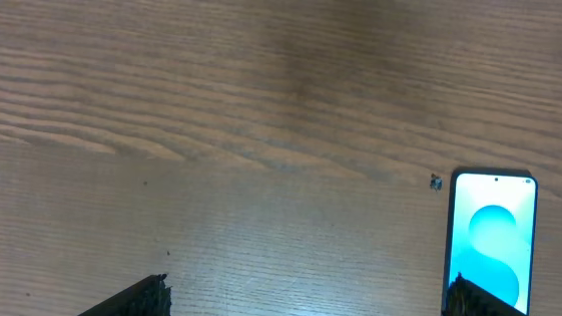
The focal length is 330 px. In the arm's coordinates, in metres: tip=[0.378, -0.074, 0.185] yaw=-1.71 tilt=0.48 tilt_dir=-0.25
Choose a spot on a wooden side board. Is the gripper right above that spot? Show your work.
Wooden side board: at (300, 257)
Going straight down, the gripper lands at: (296, 224)
Gap right in the image: about 0.004 m
Gap up in the image: about -0.029 m
Image right, in the arm's axes = (cos(yaw), sin(yaw)) = (cos(-1.71), sin(-1.71)) = (-0.139, -0.990)
Image up, in the arm's axes = (-sin(yaw), cos(yaw)) = (0.990, -0.139)
Move = gap right * image right + gap up * image up = 0.004 * (-0.139, -0.990) + (-0.029) * (0.990, -0.139) = (-0.029, 0.000) m
Goal = tip + move = (0.378, -0.074) + (-0.029, 0.000) = (0.349, -0.074) m
Length of the move = sqrt((-0.029)^2 + 0.000^2) = 0.029 m
Lined up (within 0.02 m)? 0.029 >= 0.02, so no
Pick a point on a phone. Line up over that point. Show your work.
Phone: at (493, 192)
Going straight down, the gripper lands at: (296, 224)
Gap right in the image: about 0.173 m
Gap up in the image: about 0.029 m
Image right, in the arm's axes = (cos(yaw), sin(yaw)) = (cos(-1.71), sin(-1.71)) = (-0.139, -0.990)
Image up, in the arm's axes = (-sin(yaw), cos(yaw)) = (0.990, -0.139)
Move = gap right * image right + gap up * image up = 0.173 * (-0.139, -0.990) + 0.029 * (0.990, -0.139) = (0.005, -0.175) m
Goal = tip + move = (0.378, -0.074) + (0.005, -0.175) = (0.383, -0.249) m
Length of the move = sqrt(0.005^2 + (-0.175)^2) = 0.175 m
Lined up before the move (within 0.02 m)? 0.175 >= 0.02, so no
